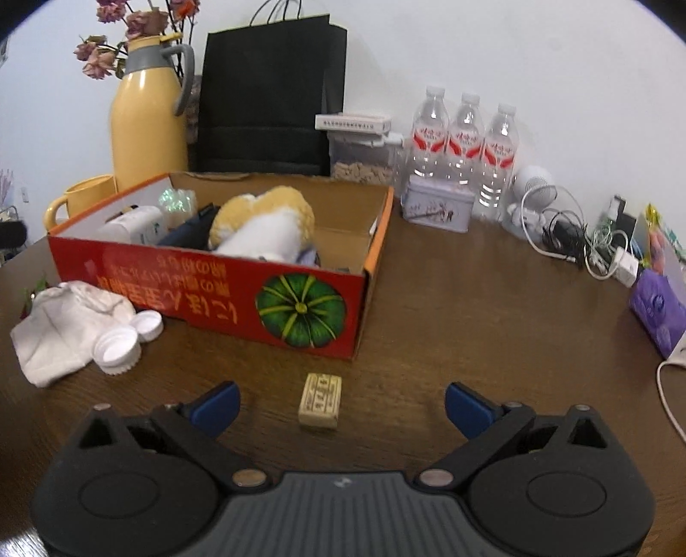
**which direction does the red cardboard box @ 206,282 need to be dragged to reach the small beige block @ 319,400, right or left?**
right

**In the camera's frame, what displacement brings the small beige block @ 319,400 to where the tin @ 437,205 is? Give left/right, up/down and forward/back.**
right by 15.5 centimetres / up by 20.9 centimetres / forward by 27.3 centimetres

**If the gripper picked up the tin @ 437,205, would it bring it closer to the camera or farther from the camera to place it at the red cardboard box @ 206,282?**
closer

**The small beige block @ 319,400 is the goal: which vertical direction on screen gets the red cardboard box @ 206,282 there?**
down

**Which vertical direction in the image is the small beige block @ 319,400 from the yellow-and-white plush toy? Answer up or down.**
down

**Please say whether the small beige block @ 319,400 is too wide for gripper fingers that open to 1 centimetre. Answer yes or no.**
yes

